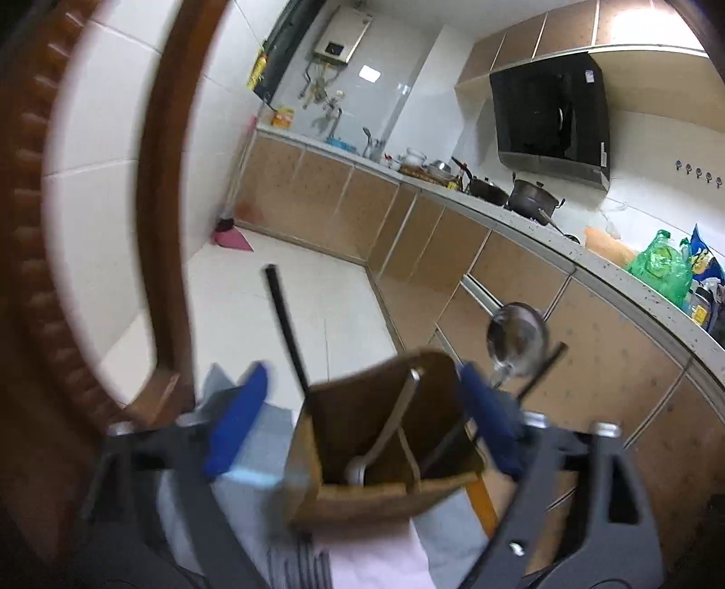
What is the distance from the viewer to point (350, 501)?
0.143 m

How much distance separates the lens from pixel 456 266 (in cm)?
107.1

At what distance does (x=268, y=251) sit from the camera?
1783mm

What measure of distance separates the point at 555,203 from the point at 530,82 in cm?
75.3

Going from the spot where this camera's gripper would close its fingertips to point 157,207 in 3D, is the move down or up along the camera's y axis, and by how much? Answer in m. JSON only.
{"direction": "up", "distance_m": 0.088}

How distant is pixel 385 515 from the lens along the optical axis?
0.193 m

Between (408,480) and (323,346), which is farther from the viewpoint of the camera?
(323,346)

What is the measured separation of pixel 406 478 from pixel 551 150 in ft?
5.343

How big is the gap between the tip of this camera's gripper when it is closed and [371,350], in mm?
1184

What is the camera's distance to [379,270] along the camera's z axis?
74.48 inches

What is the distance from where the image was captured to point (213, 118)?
902 mm

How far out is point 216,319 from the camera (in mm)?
1014

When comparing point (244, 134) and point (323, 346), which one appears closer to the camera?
point (323, 346)

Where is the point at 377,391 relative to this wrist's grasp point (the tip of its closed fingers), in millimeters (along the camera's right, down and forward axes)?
(10, 36, 52)

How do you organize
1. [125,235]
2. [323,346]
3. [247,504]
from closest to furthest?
[247,504] → [125,235] → [323,346]

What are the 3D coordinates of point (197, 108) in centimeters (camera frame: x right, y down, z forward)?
(-60.5, -65.6, 72.4)

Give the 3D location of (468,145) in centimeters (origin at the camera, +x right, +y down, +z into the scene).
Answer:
(86.6, -116.7, 195.9)

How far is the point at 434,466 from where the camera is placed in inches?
8.11

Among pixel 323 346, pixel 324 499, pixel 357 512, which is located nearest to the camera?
pixel 324 499

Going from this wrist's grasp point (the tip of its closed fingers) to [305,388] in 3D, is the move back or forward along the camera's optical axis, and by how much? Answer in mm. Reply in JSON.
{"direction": "forward", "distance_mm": 38}

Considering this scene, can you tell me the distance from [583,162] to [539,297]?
0.891 meters

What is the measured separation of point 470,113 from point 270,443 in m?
2.535

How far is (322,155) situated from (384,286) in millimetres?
1023

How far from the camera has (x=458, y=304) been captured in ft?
3.238

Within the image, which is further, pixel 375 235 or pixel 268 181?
pixel 375 235

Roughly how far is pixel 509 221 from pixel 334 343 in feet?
2.851

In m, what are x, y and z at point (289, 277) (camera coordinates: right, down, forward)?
(-0.432, -0.062, 1.605)
